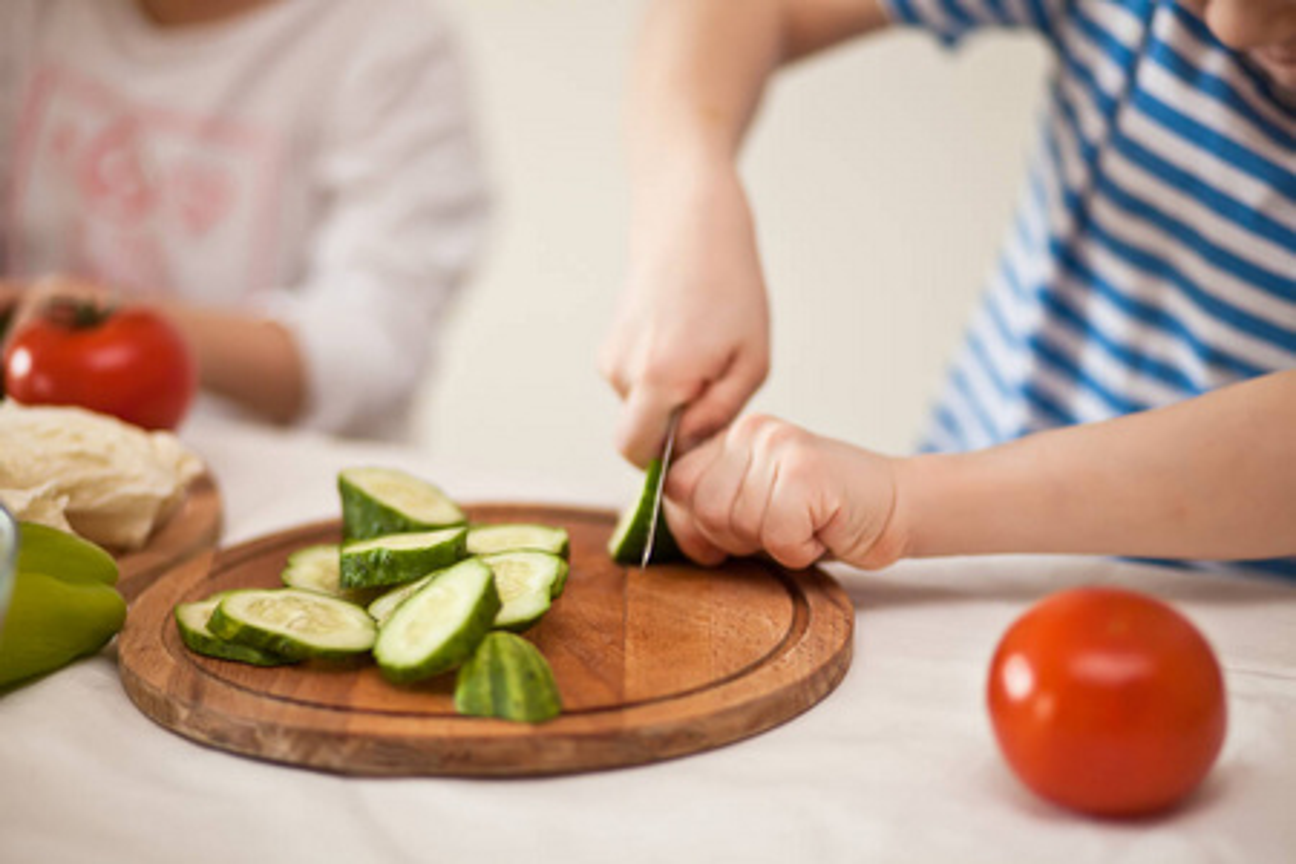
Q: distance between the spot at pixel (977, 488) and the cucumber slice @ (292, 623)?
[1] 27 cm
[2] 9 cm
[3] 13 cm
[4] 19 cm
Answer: 1
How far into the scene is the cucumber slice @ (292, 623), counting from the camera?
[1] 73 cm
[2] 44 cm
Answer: 1
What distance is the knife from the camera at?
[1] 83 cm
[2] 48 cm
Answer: 1
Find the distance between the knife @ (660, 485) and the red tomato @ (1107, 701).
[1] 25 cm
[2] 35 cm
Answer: 1
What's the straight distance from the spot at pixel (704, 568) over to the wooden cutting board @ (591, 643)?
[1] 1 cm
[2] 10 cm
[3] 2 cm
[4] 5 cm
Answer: 2
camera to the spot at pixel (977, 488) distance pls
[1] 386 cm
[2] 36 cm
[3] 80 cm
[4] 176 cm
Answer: 3
